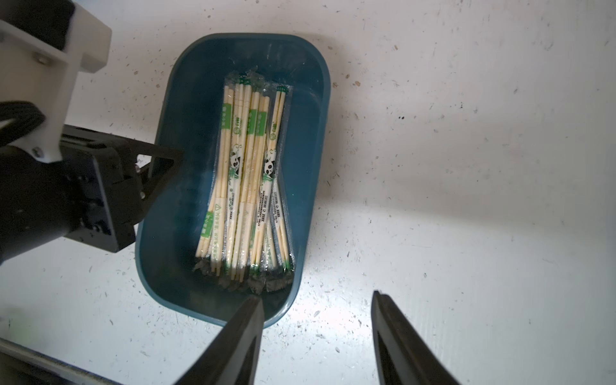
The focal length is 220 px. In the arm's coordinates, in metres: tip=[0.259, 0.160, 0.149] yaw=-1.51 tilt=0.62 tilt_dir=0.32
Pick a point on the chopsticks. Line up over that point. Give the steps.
Chopsticks: pixel (247, 173)
Where the gripper would land: (336, 258)
Error right in the image ≈ -0.102 m
Error up in the image ≈ 0.087 m
Image right, in the arm's axes = (cos(yaw), sin(yaw)) = (cos(-1.51), sin(-1.51)) = (0.061, -0.998)
Image up, in the arm's axes = (-sin(yaw), cos(yaw)) = (0.998, 0.061)
Move = error right * image right + error up * image up = -0.102 * (0.061, -0.998) + 0.087 * (0.998, 0.061) = (0.081, 0.107) m
New position = tip + move = (0.259, 0.160) + (0.081, 0.107) = (0.340, 0.267) m
Distance to move = sqrt(0.081^2 + 0.107^2) = 0.134 m
Lined up already (within 0.02 m)? 0.134 >= 0.02, so no
